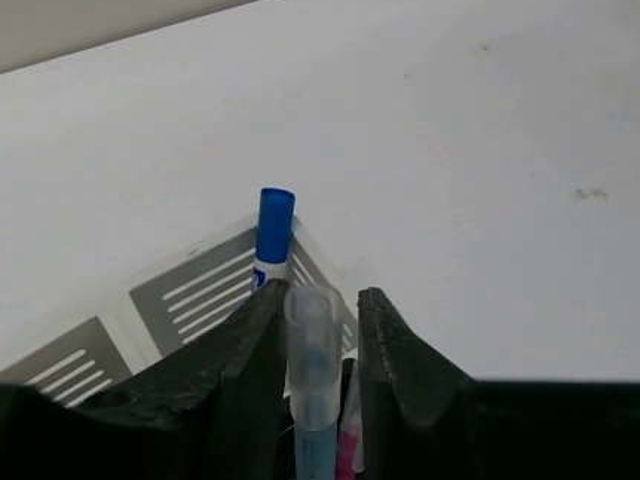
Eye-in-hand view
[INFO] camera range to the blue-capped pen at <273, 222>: 25.6 cm
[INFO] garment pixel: garment not visible
